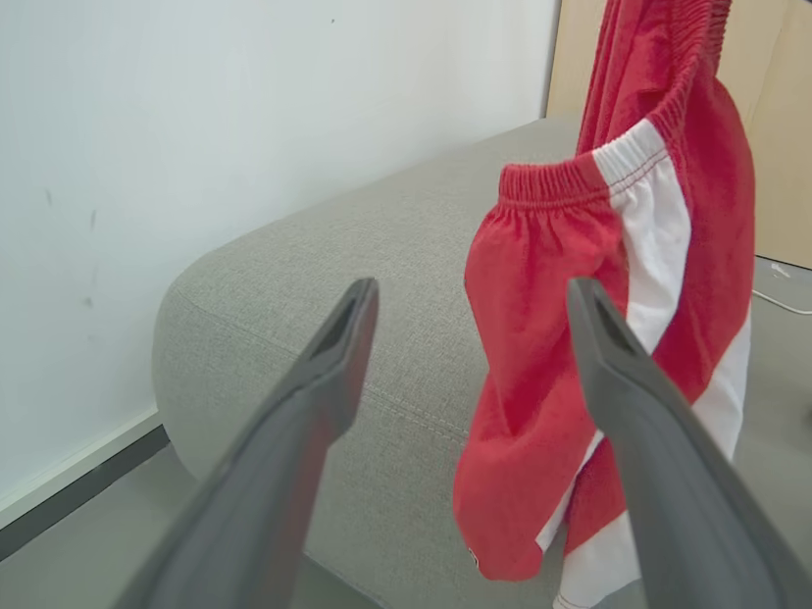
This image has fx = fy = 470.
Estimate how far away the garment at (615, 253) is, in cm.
20.4
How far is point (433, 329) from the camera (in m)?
0.404
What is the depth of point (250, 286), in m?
0.445
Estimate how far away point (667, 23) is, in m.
0.187
